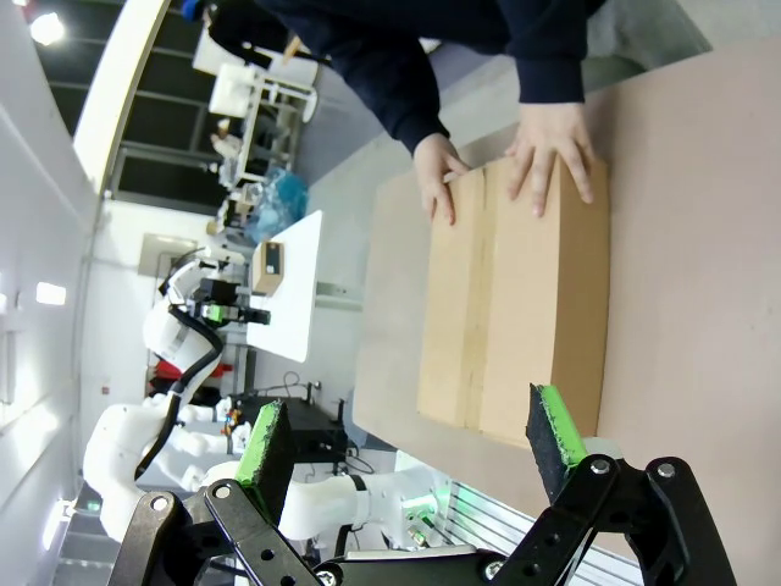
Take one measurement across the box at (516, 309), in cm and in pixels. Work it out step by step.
Physical size ≈ 30.3 cm
Edge pixels: (506, 442), (527, 181)
Size in the image = sqrt((527 - 506)^2 + (442 - 181)^2) = 262 px
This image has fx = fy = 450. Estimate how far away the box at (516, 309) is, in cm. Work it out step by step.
Distance = focal length * physical size / size in the image = 450 * 30.3 / 262 = 52.0 cm
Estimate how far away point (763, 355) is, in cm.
31.8
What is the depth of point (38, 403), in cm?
292.2
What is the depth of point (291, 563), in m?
0.074
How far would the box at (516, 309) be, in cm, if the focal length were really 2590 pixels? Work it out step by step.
Distance = focal length * physical size / size in the image = 2590 * 30.3 / 262 = 299.5 cm
